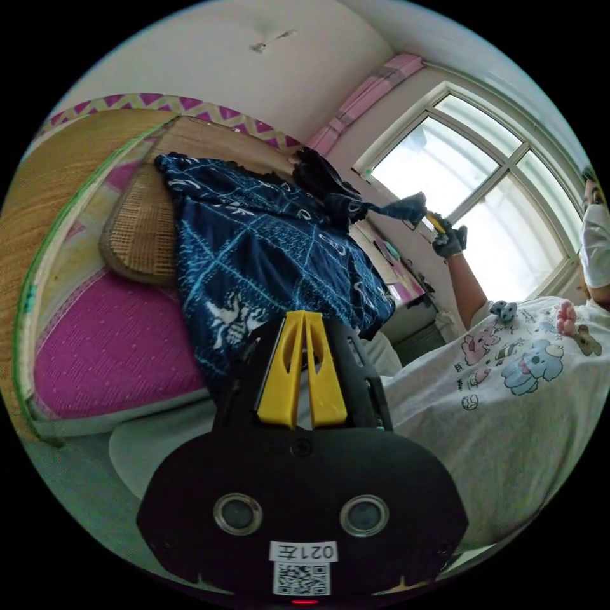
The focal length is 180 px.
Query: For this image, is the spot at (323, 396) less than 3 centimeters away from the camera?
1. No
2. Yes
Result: 1
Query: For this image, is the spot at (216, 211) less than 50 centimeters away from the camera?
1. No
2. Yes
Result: 2
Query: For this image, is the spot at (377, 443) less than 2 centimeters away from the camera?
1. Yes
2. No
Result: 2
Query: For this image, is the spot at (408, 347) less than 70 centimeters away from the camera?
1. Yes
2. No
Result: 2
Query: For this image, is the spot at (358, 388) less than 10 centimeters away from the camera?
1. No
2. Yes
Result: 2
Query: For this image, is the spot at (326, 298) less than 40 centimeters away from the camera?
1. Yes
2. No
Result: 1
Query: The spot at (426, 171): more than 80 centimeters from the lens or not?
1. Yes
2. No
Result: 1
